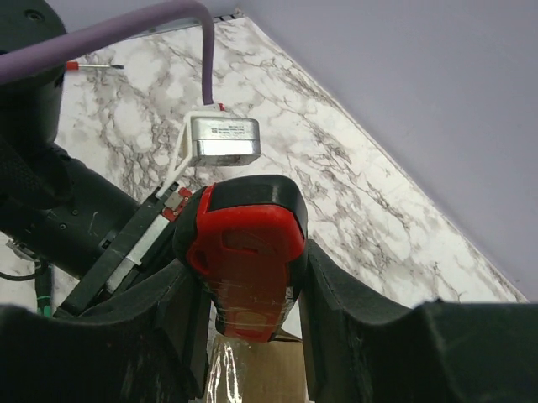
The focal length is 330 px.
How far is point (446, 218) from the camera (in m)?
0.54
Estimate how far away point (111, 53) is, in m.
0.59
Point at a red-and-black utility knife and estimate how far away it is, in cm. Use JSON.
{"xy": [239, 235], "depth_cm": 7.8}
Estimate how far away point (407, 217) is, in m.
0.53
